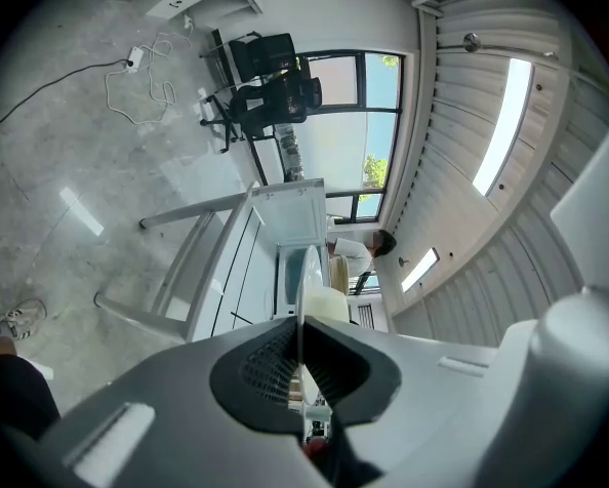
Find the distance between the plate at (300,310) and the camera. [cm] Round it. 10 cm
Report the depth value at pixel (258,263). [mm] 537 mm
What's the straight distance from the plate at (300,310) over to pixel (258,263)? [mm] 463 mm
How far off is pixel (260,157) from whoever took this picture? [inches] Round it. 95 in
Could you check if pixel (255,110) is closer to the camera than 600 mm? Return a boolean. False
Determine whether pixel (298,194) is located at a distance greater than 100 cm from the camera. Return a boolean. False
